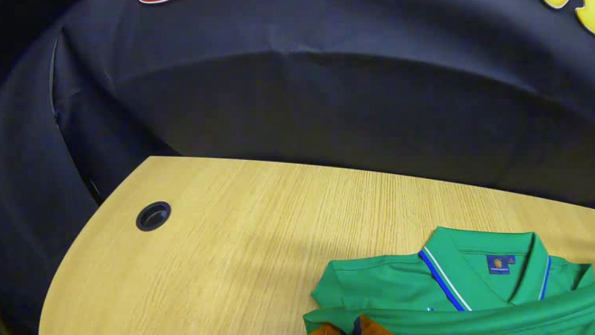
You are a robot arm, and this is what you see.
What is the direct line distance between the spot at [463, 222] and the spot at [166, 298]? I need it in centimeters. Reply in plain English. roughly 34 cm
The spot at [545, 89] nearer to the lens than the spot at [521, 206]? yes
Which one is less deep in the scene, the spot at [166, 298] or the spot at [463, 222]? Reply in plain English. The spot at [166, 298] is closest.
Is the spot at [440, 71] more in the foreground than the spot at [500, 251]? no
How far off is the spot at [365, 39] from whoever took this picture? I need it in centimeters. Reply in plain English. Depth: 24 cm.
